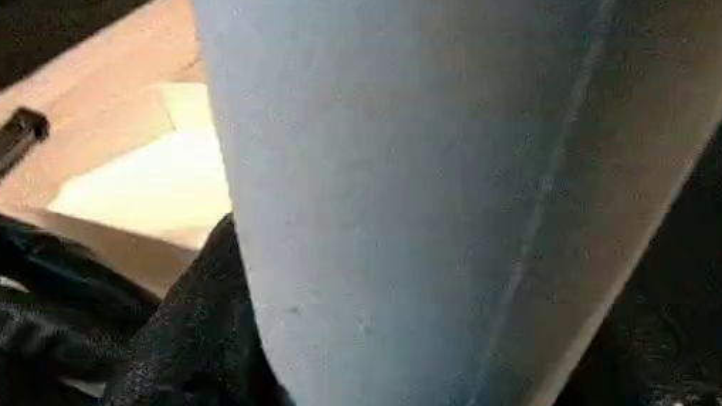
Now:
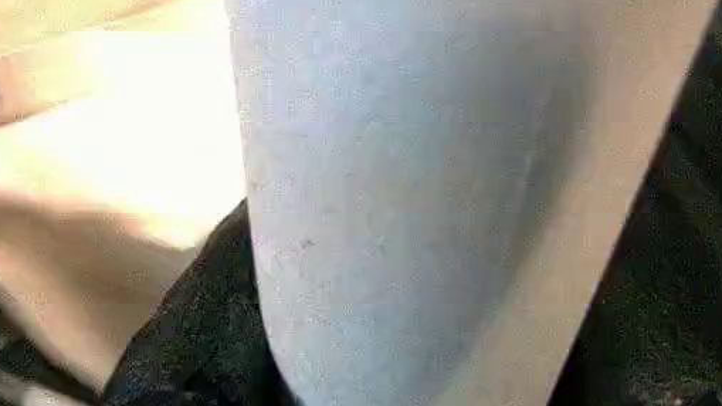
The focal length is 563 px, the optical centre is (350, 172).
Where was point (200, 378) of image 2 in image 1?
on the gripper
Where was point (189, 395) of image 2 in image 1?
on the gripper
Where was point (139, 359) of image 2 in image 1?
on the gripper
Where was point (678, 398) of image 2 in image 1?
on the gripper
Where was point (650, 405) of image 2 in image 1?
on the gripper
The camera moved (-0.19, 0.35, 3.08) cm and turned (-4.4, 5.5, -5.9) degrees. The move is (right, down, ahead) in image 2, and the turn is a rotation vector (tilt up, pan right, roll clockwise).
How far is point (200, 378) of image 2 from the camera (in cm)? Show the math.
Same point in image 1: it moves with the camera, so can't triangulate
Depth by eye ~ 6.5 cm
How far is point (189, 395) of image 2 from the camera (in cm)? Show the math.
Same point in image 1: it moves with the camera, so can't triangulate
Depth by eye ~ 6.3 cm
